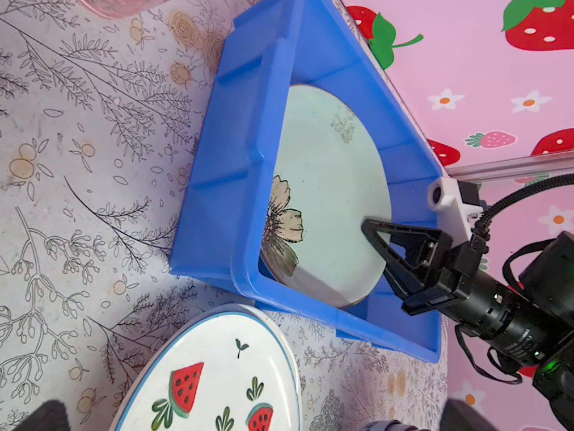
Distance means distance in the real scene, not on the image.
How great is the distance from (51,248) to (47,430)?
17.0 cm

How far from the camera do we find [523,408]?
2.590 feet

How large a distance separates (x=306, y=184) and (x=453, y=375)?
695 millimetres

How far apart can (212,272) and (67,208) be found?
10.0 cm

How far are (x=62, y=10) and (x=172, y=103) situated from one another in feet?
0.312

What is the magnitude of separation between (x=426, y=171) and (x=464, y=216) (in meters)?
0.137

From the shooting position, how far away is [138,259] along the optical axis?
0.271 metres

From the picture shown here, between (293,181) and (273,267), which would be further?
(293,181)

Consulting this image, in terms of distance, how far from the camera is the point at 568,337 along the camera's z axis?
0.377m

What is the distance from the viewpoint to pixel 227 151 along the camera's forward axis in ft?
0.895

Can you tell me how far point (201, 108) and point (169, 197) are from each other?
0.272 ft

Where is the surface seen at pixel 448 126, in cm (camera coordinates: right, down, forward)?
(34.8, -18.2, 85.7)

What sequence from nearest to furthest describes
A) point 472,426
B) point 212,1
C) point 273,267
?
1. point 472,426
2. point 273,267
3. point 212,1

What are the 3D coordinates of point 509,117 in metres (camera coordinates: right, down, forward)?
(0.447, -0.187, 0.808)

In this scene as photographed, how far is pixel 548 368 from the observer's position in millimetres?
372

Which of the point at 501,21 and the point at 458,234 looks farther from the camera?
the point at 501,21

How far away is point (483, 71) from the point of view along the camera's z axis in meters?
0.709

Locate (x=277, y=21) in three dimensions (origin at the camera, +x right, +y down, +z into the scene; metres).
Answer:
(-0.009, -0.141, 0.293)

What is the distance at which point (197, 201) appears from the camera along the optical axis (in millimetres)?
281

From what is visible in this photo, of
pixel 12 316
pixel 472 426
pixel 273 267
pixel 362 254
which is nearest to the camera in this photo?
pixel 472 426

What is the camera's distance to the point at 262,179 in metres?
0.234

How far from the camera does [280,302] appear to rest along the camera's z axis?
0.808ft
